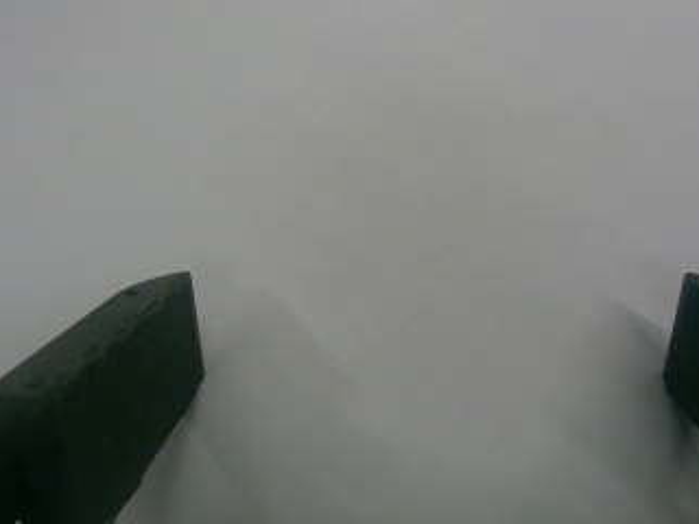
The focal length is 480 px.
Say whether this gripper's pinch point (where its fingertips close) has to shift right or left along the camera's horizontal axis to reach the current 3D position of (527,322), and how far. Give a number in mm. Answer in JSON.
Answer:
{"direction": "right", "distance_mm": 19}

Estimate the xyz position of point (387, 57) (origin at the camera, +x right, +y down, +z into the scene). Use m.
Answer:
(0.011, -0.058, 0.133)

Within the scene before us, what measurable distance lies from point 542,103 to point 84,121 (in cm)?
12.1

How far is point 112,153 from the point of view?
12.4 centimetres

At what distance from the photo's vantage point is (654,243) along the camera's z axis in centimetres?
10.2

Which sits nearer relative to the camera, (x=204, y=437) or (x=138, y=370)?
(x=138, y=370)

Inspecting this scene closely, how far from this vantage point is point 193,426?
0.092m

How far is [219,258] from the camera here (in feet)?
0.355

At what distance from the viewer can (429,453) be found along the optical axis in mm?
87

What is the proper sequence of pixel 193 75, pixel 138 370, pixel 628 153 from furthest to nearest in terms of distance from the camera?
pixel 193 75 > pixel 628 153 > pixel 138 370

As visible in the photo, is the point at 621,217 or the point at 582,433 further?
the point at 621,217

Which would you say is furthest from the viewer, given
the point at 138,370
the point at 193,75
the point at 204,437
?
the point at 193,75

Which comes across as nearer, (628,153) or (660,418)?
(660,418)

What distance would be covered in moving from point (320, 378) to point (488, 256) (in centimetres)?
4.5

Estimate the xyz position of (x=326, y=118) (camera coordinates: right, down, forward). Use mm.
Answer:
(-6, -37, 125)

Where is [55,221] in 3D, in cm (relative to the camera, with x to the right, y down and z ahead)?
(-6.8, -0.9, 11.5)

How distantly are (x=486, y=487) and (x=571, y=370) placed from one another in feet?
0.094

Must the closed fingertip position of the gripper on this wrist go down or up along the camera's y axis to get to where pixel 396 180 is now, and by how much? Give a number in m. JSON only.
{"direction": "up", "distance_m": 0.026}

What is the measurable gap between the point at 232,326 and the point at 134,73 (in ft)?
0.273

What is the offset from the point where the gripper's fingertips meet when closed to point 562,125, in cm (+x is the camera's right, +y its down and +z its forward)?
(3.7, -4.2, 0.7)

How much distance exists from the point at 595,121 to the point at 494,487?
0.307ft

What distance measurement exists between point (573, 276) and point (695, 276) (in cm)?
2.9

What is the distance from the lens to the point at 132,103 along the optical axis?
0.132m

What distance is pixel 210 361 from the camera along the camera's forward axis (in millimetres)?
98

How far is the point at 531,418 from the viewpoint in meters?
0.087

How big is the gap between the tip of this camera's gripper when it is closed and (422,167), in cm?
3.0

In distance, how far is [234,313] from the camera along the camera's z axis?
10.2cm
